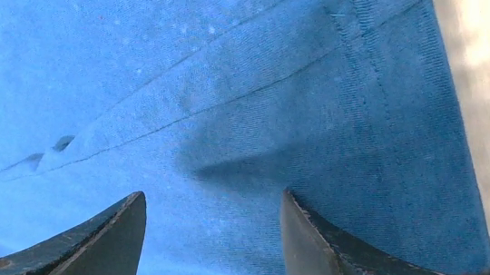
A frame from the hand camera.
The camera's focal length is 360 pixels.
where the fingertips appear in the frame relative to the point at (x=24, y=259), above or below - above
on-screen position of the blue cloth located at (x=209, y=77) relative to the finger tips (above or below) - above
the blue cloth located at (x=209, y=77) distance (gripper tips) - 5.1 cm
